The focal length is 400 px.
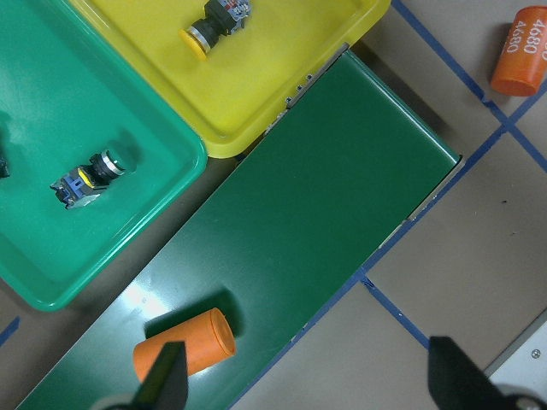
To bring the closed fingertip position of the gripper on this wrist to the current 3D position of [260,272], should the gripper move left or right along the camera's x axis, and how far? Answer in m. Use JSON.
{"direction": "left", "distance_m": 0.026}

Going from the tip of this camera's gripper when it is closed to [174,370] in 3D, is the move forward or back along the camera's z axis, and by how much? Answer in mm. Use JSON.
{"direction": "back", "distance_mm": 30}

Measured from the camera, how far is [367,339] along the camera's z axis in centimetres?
45.8

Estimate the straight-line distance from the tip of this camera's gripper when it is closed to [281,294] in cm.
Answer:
21.9

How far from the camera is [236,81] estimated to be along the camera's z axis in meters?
0.428

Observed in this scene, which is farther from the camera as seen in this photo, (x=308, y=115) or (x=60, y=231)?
(x=60, y=231)

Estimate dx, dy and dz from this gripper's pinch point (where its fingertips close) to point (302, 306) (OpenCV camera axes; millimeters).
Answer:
(15, 39, 218)

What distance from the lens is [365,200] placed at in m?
0.373

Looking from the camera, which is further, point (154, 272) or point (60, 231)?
point (60, 231)

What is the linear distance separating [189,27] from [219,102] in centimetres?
7.8

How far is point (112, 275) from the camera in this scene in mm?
441

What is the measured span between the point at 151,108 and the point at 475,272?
0.404 meters

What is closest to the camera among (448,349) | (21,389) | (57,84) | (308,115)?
(448,349)

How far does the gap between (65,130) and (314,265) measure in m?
0.297

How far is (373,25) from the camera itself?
0.430 meters

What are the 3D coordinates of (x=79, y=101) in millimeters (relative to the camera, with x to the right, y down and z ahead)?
(-207, -110, 420)

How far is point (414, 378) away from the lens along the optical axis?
0.465 meters

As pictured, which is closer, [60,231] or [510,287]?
[60,231]

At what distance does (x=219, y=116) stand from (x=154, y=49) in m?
0.098

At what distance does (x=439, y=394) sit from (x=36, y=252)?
435 millimetres

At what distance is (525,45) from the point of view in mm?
406

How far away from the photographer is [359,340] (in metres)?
0.458

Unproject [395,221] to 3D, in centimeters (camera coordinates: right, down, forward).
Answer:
(11.3, 1.6, 37.5)

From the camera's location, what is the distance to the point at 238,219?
1.220ft

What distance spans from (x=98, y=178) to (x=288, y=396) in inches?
12.61

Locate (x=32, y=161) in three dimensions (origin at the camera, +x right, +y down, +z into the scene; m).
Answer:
(-0.260, -0.046, 0.425)

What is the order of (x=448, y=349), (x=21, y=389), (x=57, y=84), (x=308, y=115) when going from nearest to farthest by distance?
(x=448, y=349) < (x=308, y=115) < (x=57, y=84) < (x=21, y=389)
